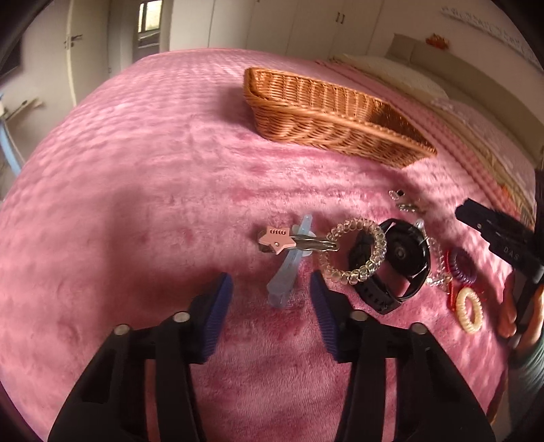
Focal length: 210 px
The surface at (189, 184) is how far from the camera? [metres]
0.166
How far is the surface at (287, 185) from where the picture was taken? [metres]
0.192
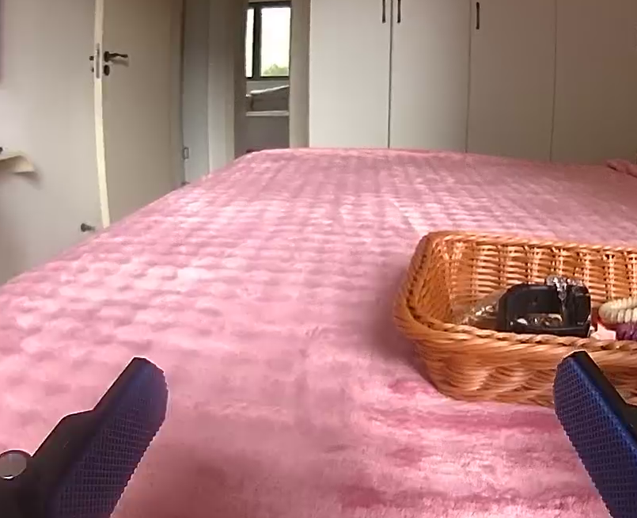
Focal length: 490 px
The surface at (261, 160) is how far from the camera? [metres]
1.262
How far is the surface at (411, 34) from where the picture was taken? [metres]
1.949
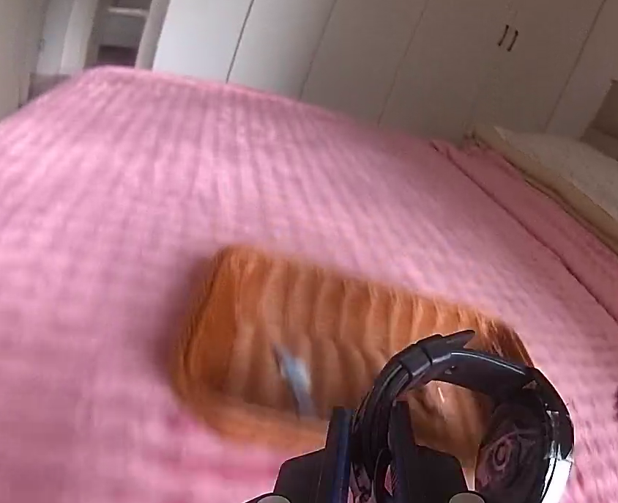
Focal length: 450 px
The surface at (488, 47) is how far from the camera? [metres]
2.030
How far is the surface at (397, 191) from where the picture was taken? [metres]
0.872
